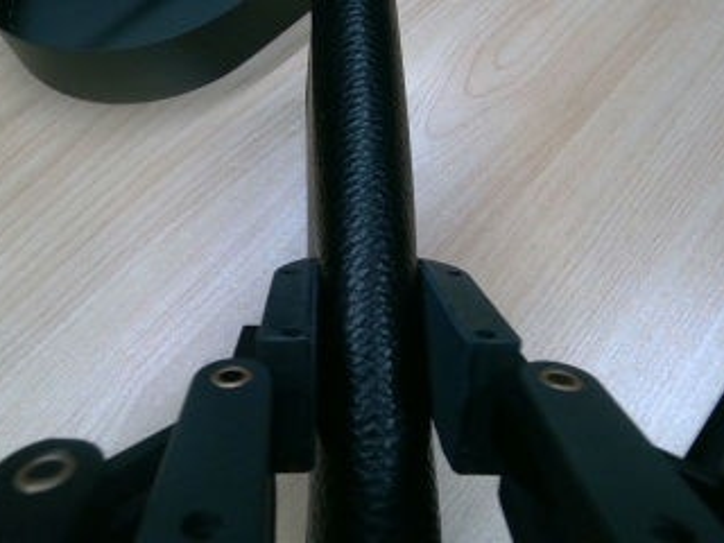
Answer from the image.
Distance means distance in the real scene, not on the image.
Input: What's the distance between point (562, 170) and point (528, 247)?
Output: Just about 4.0cm.
Input: Can you tell how far point (562, 170) is from the camera?
Output: Its depth is about 21.0cm.
Input: Please compute the straight-line distance between point (598, 87) and point (578, 401).
Output: approx 20.3cm
Input: Tell me if point (66, 141) is nearer to the camera than 10cm.
Output: no
Input: Estimate the real-world distance between point (229, 261) and point (145, 320).
Output: 3.9cm
Input: Need to know the nearer one: point (578, 401) or point (145, 320).
Output: Looks like point (578, 401).
